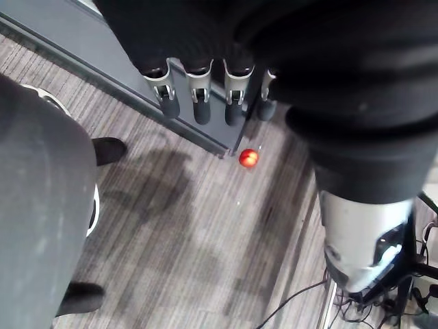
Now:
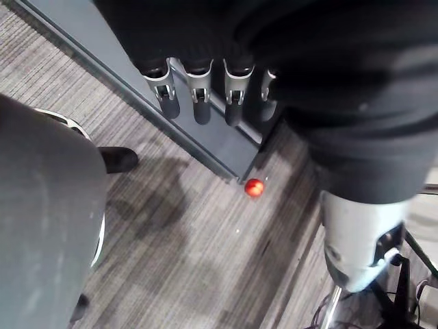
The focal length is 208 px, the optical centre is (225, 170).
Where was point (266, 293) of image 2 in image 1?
[275, 257]
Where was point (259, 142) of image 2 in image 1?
[244, 109]
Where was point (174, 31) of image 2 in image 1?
on the gripper
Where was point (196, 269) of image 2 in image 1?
[203, 245]
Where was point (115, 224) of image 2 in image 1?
[115, 214]
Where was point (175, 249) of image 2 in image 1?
[179, 229]
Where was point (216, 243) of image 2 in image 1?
[219, 218]
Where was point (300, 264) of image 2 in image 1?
[304, 225]
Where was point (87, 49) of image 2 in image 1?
[46, 37]
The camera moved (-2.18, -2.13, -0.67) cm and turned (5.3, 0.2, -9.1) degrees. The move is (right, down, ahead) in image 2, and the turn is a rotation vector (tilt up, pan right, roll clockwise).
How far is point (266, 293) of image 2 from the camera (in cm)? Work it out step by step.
In image 1: (275, 257)
Lens distortion: small
With the camera's turn undone = (275, 257) rotated by (-5.3, -0.2, 9.1) degrees = (260, 288)
Shift in x = 260 - 266 = -6 px, too small to triangulate
Estimated depth: about 71.7 cm
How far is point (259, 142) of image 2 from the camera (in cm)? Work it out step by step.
In image 1: (244, 109)
Lens distortion: small
With the camera's turn undone = (244, 109) rotated by (-5.3, -0.2, 9.1) degrees = (251, 133)
Shift in y = 133 - 142 = -9 px, too small to triangulate
Estimated depth: about 53.2 cm
